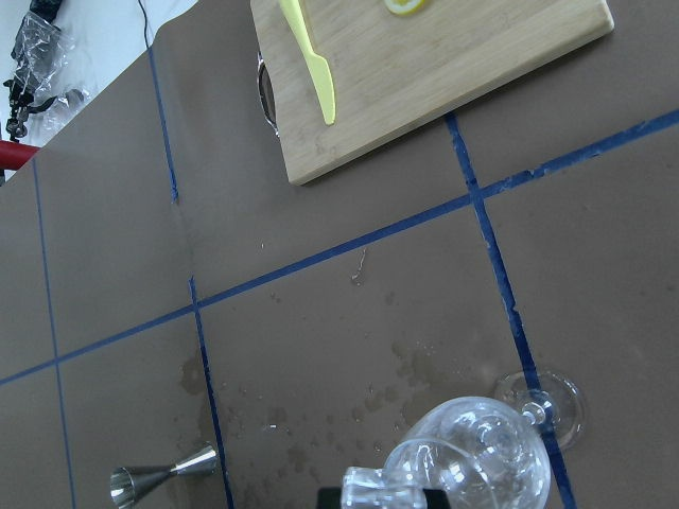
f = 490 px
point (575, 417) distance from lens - 38.2 cm
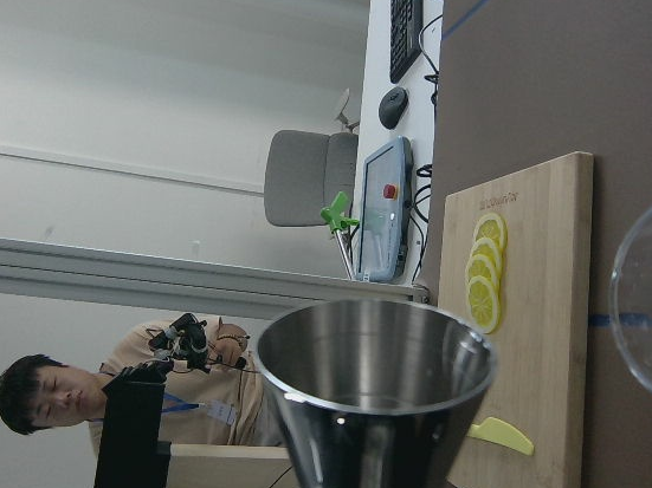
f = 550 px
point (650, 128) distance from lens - 41.9 cm
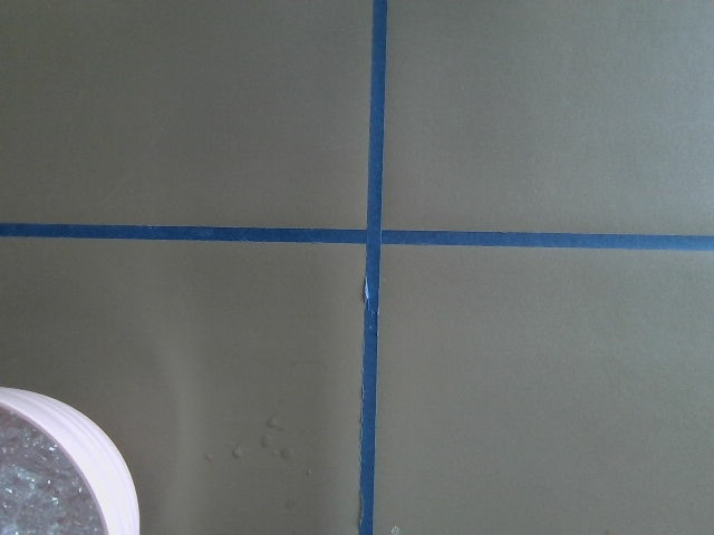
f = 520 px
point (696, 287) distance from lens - 35.5 cm
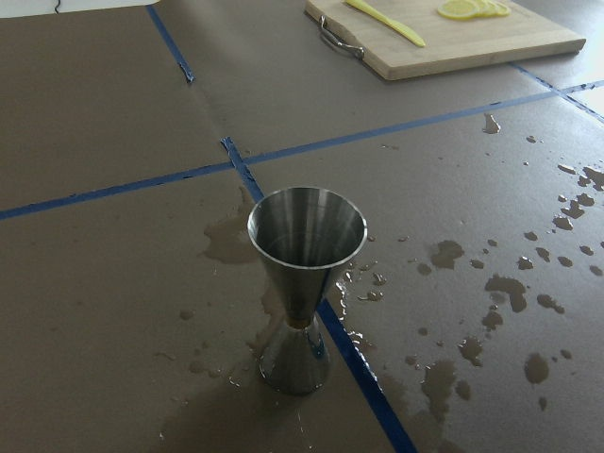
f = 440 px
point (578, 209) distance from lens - 37.1 cm
